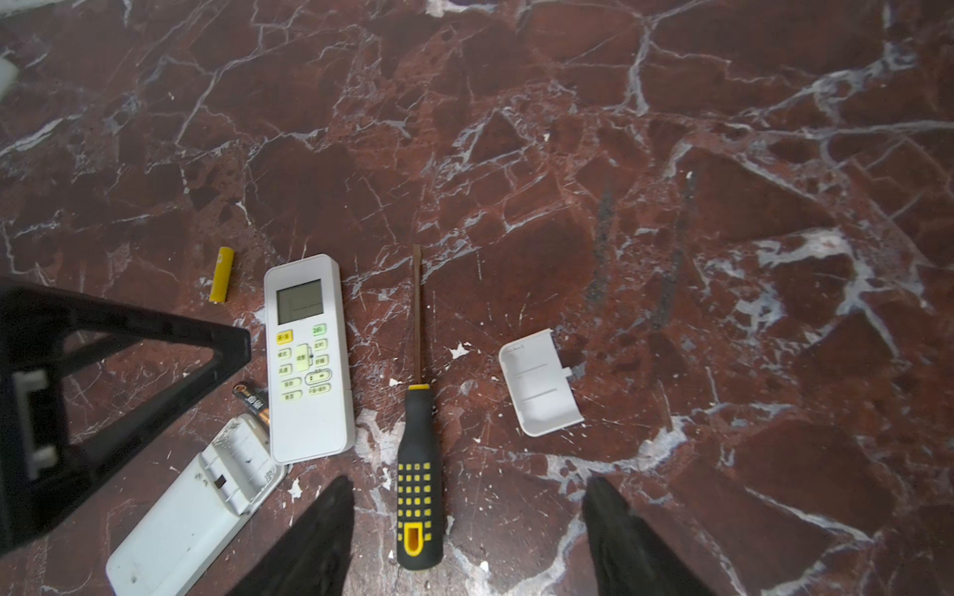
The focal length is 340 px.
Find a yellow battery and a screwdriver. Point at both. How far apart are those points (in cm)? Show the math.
Yellow battery: at (223, 263), depth ≈ 27.2 cm
Screwdriver: at (419, 450), depth ≈ 20.0 cm
Difference across the image ≈ 20.2 cm
Depth difference = 27.2 − 20.0 = 7.2 cm
Total distance = √(difference across the image² + depth difference²) = √(20.2² + 7.2²) = 21.4 cm
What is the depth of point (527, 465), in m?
0.209
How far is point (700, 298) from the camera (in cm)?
21.3
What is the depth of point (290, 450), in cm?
22.0
